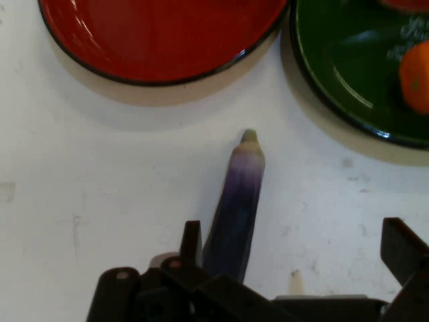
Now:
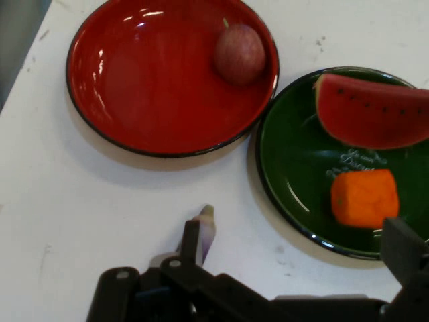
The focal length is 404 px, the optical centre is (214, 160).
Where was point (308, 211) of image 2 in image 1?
[374, 108]
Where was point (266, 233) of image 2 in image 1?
[326, 146]
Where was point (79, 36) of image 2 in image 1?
out of view
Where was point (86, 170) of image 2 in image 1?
[95, 122]
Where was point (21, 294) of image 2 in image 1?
[61, 276]
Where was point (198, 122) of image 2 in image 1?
[211, 31]
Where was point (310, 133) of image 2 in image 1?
[356, 10]
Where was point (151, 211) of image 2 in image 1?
[183, 152]
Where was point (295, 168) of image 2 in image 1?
[347, 59]
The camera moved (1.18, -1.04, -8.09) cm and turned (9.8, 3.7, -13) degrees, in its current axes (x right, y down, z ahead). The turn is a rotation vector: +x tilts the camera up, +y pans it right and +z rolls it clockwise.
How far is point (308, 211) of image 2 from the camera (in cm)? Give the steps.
Match in image 1: (374, 108)
Lens distortion: small
With the camera's turn undone = (374, 108) rotated by (-9.8, -3.7, 13) degrees = (344, 211)
Disparity in x = 344 − 308 = 36 px
Pixels from centre = 344 − 214 = 130 px
Depth = (focal length × move right − pixels from centre × move ahead) ÷ disparity = (404 × 1.18 − 130 × (-8.09)) ÷ 36 = (476.72 − (-1051.7)) ÷ 36 = 1528.42 ÷ 36 = 42.5 cm
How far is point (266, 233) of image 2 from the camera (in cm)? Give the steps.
Match in image 1: (326, 146)
Lens distortion: small
With the camera's turn undone = (326, 146) rotated by (-9.8, -3.7, 13) degrees = (292, 237)
Disparity in x = 292 − 266 = 26 px
Pixels from centre = 292 − 214 = 78 px
Depth = (focal length × move right − pixels from centre × move ahead) ÷ disparity = (404 × 1.18 − 78 × (-8.09)) ÷ 26 = (476.72 − (-631.02)) ÷ 26 = 1107.74 ÷ 26 = 42.6 cm
